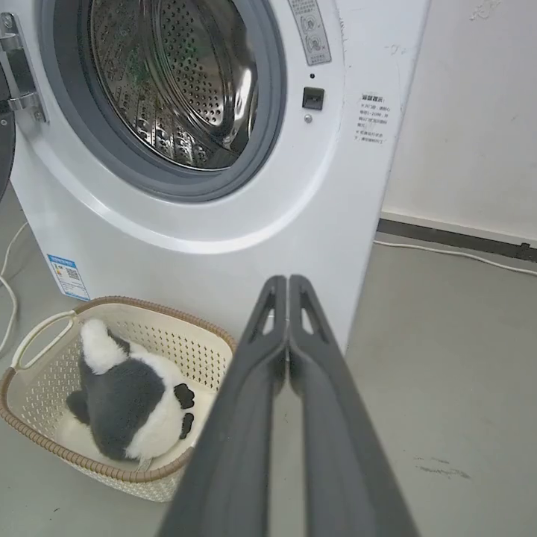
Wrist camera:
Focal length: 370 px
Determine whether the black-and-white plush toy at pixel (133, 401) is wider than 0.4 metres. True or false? False.
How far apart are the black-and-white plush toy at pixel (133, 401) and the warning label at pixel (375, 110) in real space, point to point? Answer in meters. About 0.473 metres.
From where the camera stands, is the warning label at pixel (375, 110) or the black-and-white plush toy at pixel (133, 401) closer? The warning label.
